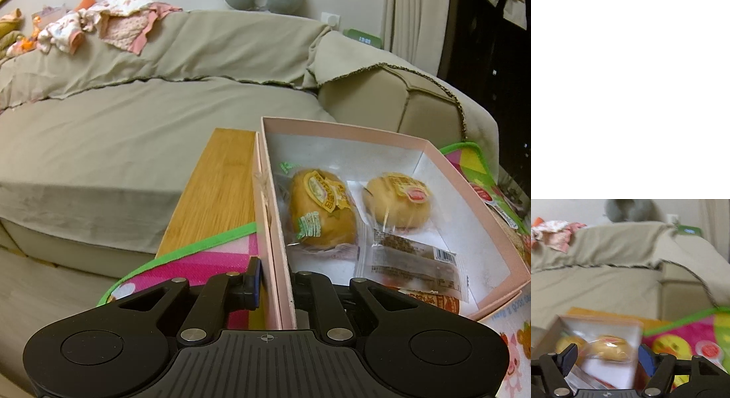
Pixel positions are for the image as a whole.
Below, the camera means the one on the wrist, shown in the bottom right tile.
camera-nearest of the grey neck pillow at pixel (626, 205) and the box at pixel (601, 319): The box.
depth to the beige covered sofa at pixel (563, 290): 71.7 centimetres.
the surface at (548, 244) z distance from camera: 98.3 centimetres.
which nearer the surface at (709, 370) or the surface at (598, 283): The surface at (709, 370).
farther of the surface at (664, 327) and the surface at (593, 204): The surface at (593, 204).
d(the beige covered sofa at pixel (563, 290), the grey neck pillow at pixel (626, 205)): 72.5 centimetres.
